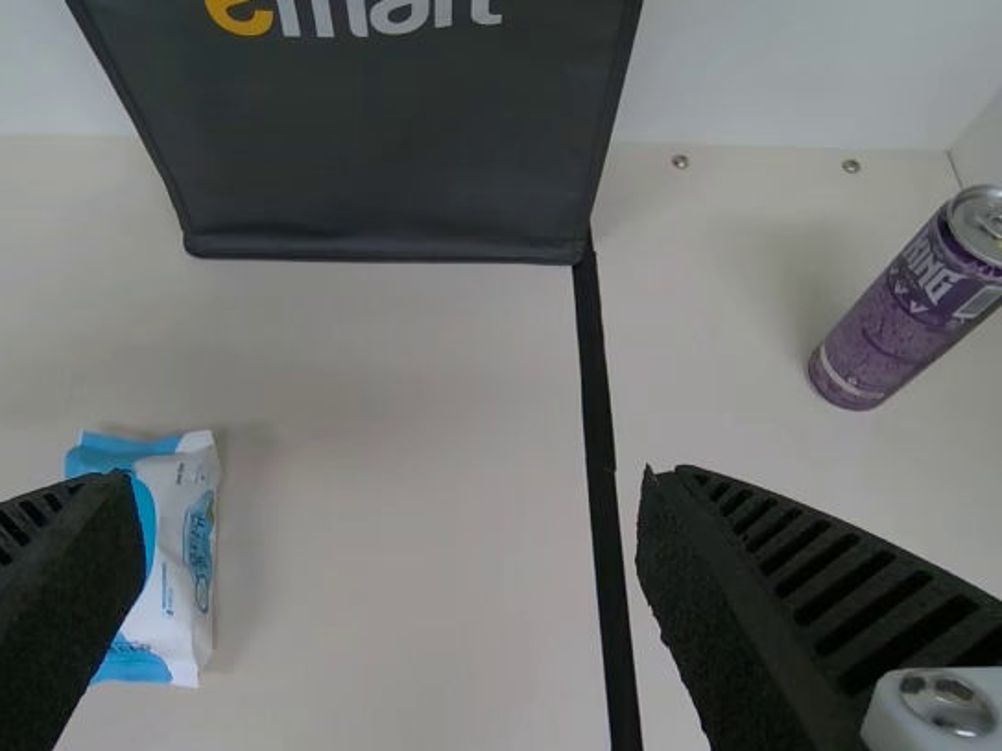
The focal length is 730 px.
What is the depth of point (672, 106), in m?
0.566
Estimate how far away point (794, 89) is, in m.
0.550
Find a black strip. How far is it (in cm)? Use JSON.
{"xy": [611, 585], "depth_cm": 43.8}
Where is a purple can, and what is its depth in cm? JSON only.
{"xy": [967, 259], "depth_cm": 36.3}
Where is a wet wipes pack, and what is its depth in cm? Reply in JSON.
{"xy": [165, 637], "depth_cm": 38.6}
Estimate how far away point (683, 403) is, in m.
0.493
